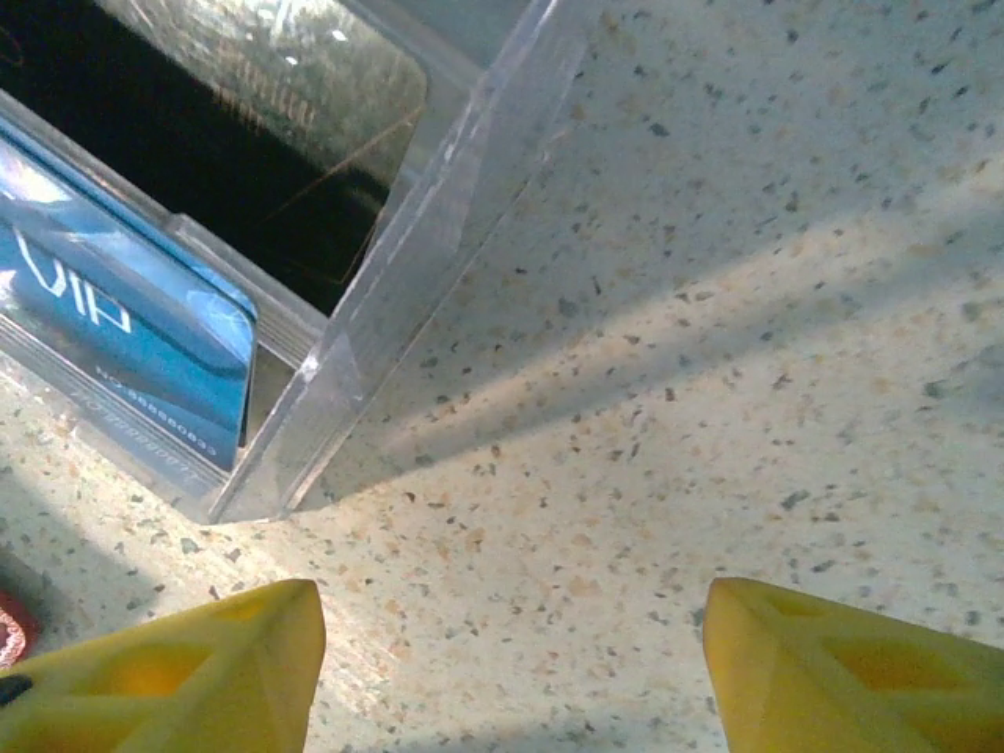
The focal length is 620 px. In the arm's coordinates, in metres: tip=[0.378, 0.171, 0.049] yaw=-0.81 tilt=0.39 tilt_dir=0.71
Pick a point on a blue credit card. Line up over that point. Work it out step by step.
Blue credit card: at (130, 306)
Going straight down, the gripper lands at: (509, 534)
Error right in the picture ≈ -0.056 m
Error up in the picture ≈ 0.047 m
Picture right, in the arm's axes = (cos(yaw), sin(yaw)) = (cos(-0.81), sin(-0.81)) = (0.689, -0.724)
Picture up, in the arm's axes = (-sin(yaw), cos(yaw)) = (0.724, 0.689)
Move = error right × picture right + error up × picture up = -0.056 × (0.689, -0.724) + 0.047 × (0.724, 0.689) = (-0.005, 0.073) m
Goal = tip + move = (0.378, 0.171) + (-0.005, 0.073) = (0.373, 0.244) m
Distance to move = √((-0.005)² + 0.073²) = 0.073 m
Already lined up (within 0.02 m)? 0.073 ≥ 0.02, so no
